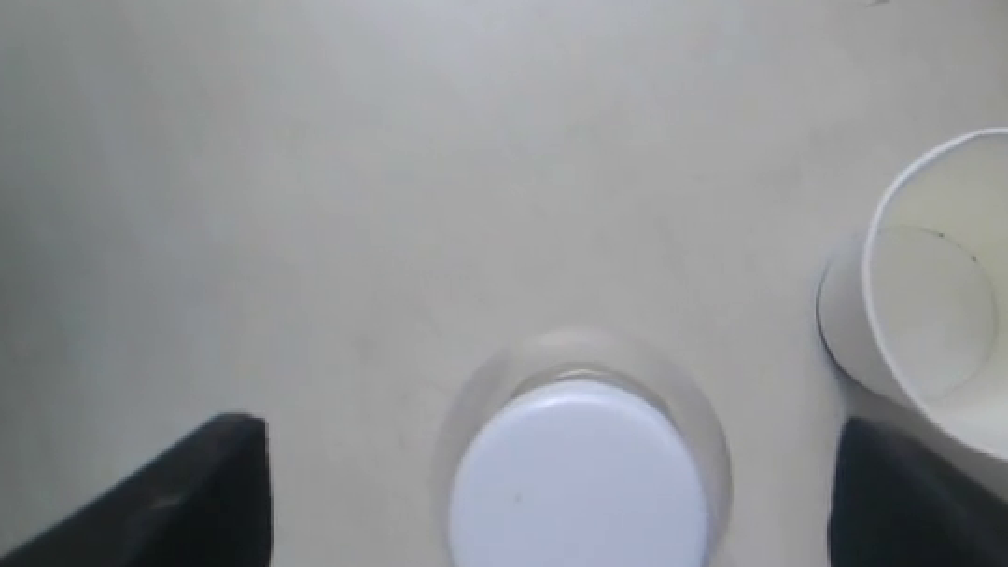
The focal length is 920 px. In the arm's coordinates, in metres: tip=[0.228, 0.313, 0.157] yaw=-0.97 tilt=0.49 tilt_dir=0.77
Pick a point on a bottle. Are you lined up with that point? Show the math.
Bottle: pixel (572, 523)
Going straight down, the gripper lands at: (564, 465)
Offset right in the picture ≈ 0.001 m
Offset up in the picture ≈ -0.008 m
Picture right, in the arm's axes = (cos(yaw), sin(yaw)) = (cos(-0.97), sin(-0.97)) = (0.565, -0.825)
Picture up, in the arm's axes = (-sin(yaw), cos(yaw)) = (0.825, 0.565)
Move = offset right × picture right + offset up × picture up = 0.001 × (0.565, -0.825) + (-0.008) × (0.825, 0.565) = (-0.006, -0.005) m
New position = tip + move = (0.228, 0.313) + (-0.006, -0.005) = (0.222, 0.308) m
Length of the move = √((-0.006)² + (-0.005)²) = 0.008 m
Lined up (within 0.02 m)? 0.008 < 0.02, so yes
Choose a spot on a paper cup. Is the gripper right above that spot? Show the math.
Paper cup: pixel (992, 303)
Going straight down, the gripper lands at: (564, 465)
Offset right in the picture ≈ 0.120 m
Offset up in the picture ≈ 0.034 m
Picture right, in the arm's axes = (cos(yaw), sin(yaw)) = (cos(-0.97), sin(-0.97)) = (0.565, -0.825)
Picture up, in the arm's axes = (-sin(yaw), cos(yaw)) = (0.825, 0.565)
Move = offset right × picture right + offset up × picture up = 0.120 × (0.565, -0.825) + 0.034 × (0.825, 0.565) = (0.096, -0.080) m
New position = tip + move = (0.228, 0.313) + (0.096, -0.080) = (0.324, 0.233) m
Length of the move = √(0.096² + (-0.080)²) = 0.125 m
Lined up (within 0.02 m)? 0.125 ≥ 0.02, so no
